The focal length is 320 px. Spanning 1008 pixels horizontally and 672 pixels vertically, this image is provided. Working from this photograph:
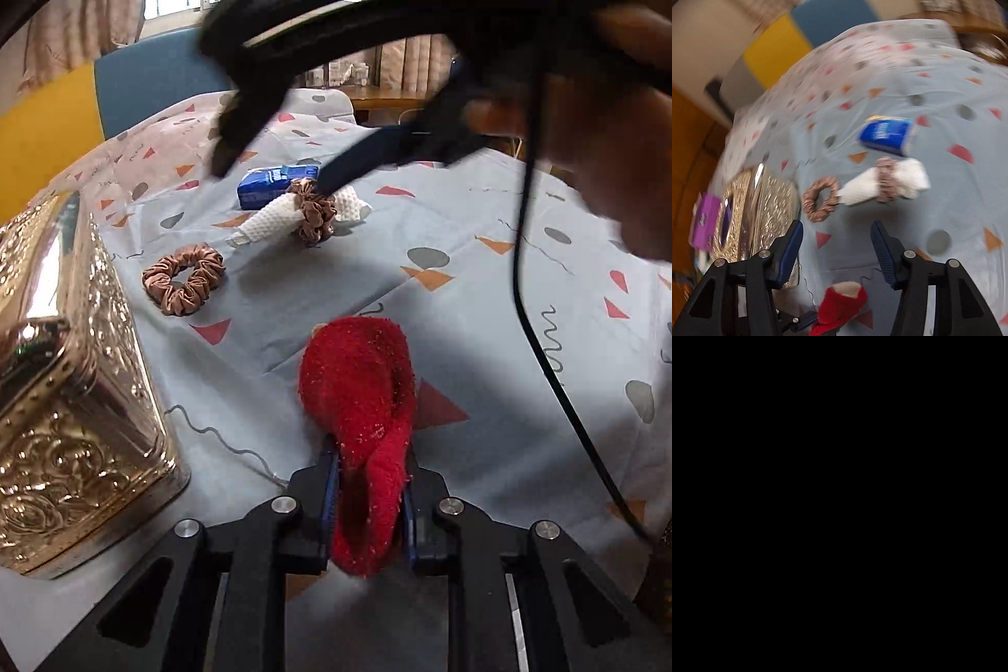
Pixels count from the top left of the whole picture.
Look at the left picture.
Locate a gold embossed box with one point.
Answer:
(42, 393)

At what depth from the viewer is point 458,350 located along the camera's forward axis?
16.2cm

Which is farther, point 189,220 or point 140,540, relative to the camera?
point 189,220

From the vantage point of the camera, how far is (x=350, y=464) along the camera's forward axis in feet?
0.312

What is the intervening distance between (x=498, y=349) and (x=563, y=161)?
0.112 m

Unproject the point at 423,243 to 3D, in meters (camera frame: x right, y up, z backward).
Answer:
(0.067, 0.072, -0.233)

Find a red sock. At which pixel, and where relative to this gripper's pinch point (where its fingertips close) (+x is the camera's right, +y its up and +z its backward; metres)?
(362, 393), offset (-0.002, 0.026, 0.024)

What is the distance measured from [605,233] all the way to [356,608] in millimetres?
449

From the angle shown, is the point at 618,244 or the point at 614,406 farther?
the point at 618,244

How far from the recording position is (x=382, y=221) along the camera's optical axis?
0.845 ft

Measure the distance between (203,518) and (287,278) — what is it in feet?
0.496

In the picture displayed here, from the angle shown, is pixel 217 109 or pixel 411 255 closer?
pixel 411 255

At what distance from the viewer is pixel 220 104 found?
1.814 ft

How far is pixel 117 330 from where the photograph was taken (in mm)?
105

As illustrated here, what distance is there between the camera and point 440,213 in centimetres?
26.9

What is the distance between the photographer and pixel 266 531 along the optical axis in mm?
63

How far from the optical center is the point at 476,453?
12.2 centimetres

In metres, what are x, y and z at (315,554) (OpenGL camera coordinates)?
(-0.006, -0.049, -0.059)

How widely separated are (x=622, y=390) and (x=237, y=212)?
34.1cm
